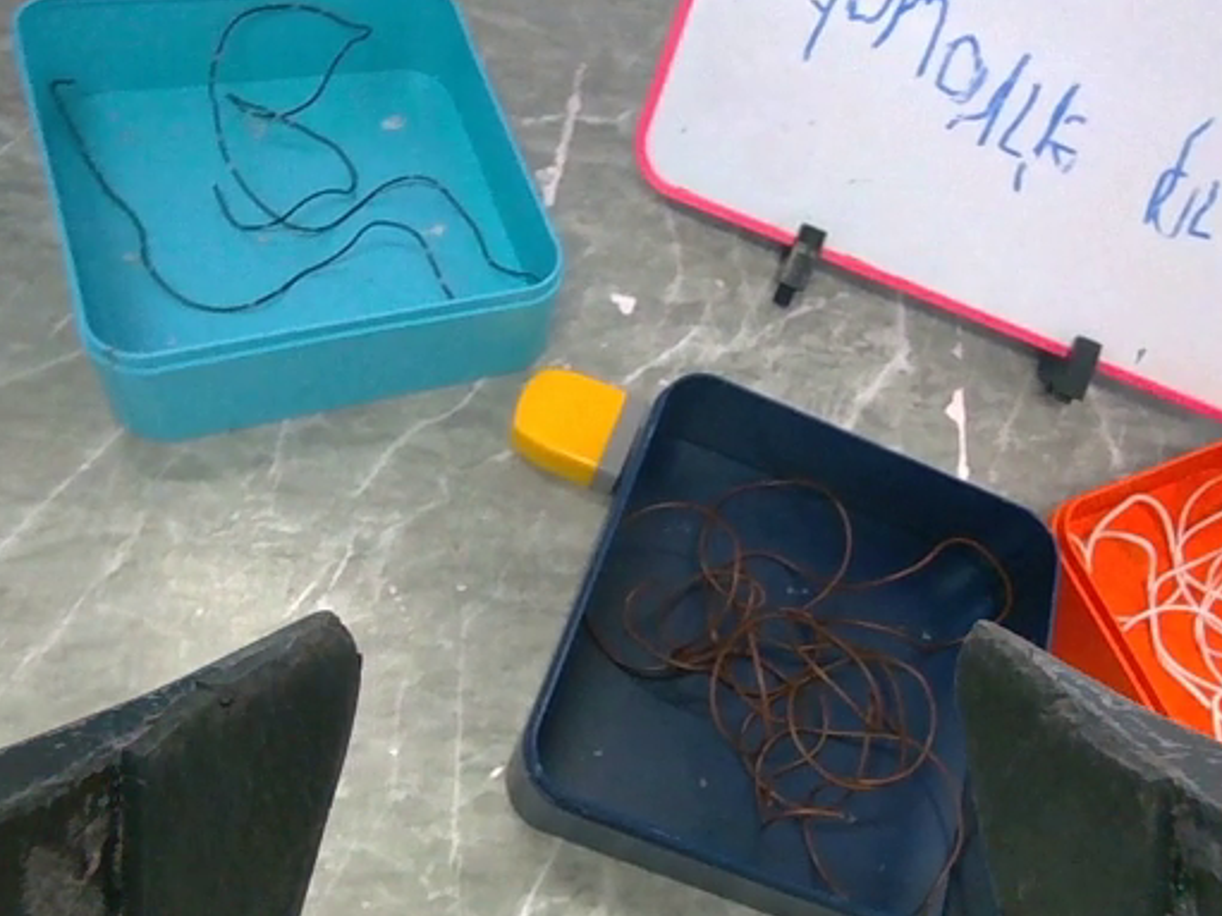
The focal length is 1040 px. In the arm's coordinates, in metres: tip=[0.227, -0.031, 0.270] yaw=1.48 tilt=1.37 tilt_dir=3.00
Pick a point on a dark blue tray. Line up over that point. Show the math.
Dark blue tray: at (632, 780)
Going straight down, the gripper lands at: (472, 876)
Offset right in the image ≈ 0.057 m
Offset up in the image ≈ 0.038 m
Image right, in the arm's axes = (cos(yaw), sin(yaw)) = (cos(1.48), sin(1.48)) = (0.091, 0.996)
Image up, in the arm's axes = (-sin(yaw), cos(yaw)) = (-0.996, 0.091)
Move = offset right × image right + offset up × image up = 0.057 × (0.091, 0.996) + 0.038 × (-0.996, 0.091) = (-0.033, 0.060) m
Goal = tip + move = (0.227, -0.031) + (-0.033, 0.060) = (0.194, 0.029) m
Length of the move = √((-0.033)² + 0.060²) = 0.068 m
Lined up to begin with (within 0.02 m)? 0.068 ≥ 0.02, so no
